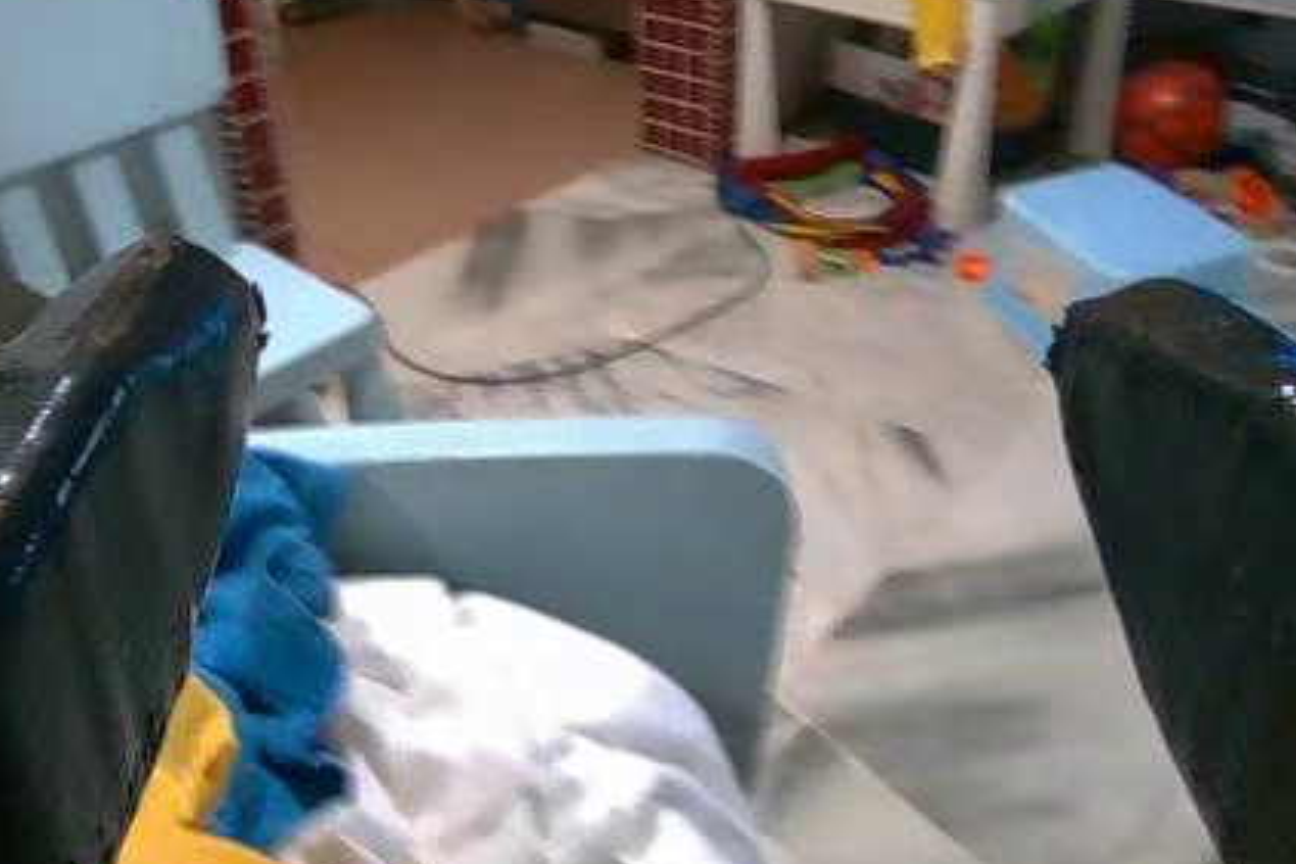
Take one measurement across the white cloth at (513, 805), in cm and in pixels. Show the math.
Physical size ≈ 12.3 cm
Edges: (352, 771), (760, 858)
Size in the image = sqrt((760 - 352)^2 + (858 - 771)^2) = 417 px
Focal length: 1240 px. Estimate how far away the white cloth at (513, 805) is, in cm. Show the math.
Depth = focal length * physical size / size in the image = 1240 * 12.3 / 417 = 36.6 cm
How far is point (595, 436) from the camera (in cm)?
46.5
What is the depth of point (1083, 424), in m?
0.098
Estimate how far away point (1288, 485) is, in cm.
7.1
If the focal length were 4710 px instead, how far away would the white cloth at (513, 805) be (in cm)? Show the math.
Depth = focal length * physical size / size in the image = 4710 * 12.3 / 417 = 138.9 cm
